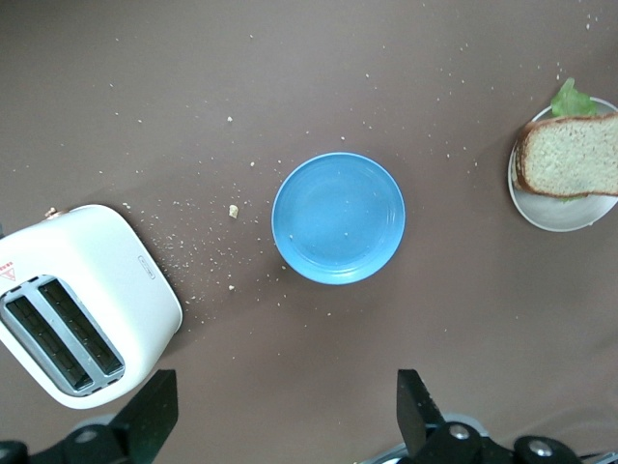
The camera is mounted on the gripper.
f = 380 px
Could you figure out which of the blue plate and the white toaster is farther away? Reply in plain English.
That's the blue plate.
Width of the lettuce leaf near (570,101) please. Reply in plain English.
My estimate is 4.9 cm.
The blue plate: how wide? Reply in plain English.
Maybe 19.7 cm.
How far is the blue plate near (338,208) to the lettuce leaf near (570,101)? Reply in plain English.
Best guess: 37.0 cm.
